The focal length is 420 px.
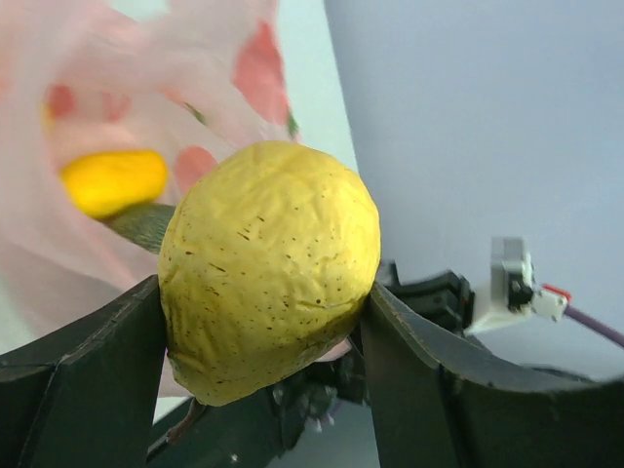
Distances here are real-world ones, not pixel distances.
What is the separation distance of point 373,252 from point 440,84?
2.133 ft

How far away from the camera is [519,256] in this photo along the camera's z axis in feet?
1.021

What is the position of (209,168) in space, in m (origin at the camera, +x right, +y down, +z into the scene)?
(-0.105, -0.067, 0.423)

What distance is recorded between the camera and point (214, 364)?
11.8cm

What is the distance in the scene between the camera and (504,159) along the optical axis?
2.236ft

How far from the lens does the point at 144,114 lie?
0.429 meters

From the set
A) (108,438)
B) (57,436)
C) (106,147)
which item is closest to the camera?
(57,436)

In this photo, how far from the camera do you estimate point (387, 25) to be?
27.95 inches

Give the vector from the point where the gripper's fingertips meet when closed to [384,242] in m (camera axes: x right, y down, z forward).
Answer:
(0.159, -0.002, 0.703)

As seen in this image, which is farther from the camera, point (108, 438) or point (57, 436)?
point (108, 438)

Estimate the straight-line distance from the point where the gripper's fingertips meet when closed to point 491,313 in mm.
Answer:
235

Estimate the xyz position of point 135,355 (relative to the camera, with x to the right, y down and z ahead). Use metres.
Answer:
(-0.045, 0.031, 0.104)

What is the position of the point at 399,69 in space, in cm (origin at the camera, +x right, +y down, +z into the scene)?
(14.5, -27.6, 72.3)

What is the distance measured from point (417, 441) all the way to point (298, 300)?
1.70 inches

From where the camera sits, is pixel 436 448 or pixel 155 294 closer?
pixel 436 448

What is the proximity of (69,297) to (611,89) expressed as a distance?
0.695 meters

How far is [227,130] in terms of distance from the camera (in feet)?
1.212

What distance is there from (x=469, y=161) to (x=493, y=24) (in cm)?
20.1

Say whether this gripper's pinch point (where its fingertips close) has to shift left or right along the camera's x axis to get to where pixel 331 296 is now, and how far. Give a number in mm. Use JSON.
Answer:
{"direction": "right", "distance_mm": 22}

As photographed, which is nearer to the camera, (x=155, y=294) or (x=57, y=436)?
(x=57, y=436)

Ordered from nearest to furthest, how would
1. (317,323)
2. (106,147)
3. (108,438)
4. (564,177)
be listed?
(108,438) → (317,323) → (106,147) → (564,177)

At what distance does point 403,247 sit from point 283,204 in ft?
2.446

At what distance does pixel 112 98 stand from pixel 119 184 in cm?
11.1

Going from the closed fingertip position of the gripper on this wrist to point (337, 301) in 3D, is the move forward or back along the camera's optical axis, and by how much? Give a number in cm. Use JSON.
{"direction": "back", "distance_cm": 3.2}

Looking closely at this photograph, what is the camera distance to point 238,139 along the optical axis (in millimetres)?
369

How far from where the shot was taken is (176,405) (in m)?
0.468

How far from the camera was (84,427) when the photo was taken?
0.077 meters
